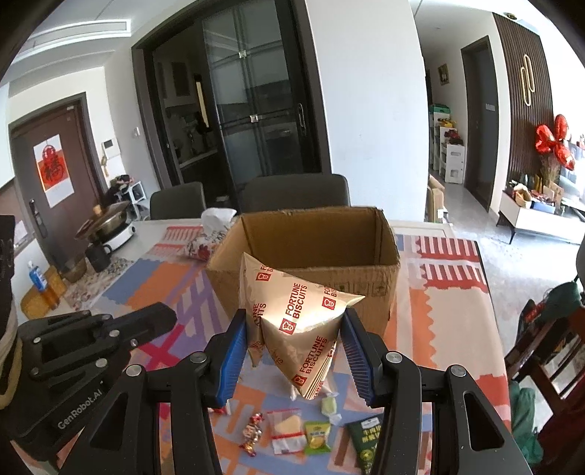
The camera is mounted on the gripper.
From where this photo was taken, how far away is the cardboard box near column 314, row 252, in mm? It's roughly 399 mm from the lens.
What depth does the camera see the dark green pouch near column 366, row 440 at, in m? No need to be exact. Depth: 0.17 m.
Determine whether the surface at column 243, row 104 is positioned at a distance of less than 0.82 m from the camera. no
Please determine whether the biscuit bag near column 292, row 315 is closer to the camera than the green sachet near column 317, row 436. yes
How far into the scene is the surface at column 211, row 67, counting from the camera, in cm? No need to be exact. 126 cm.
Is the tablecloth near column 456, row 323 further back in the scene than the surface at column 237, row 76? no
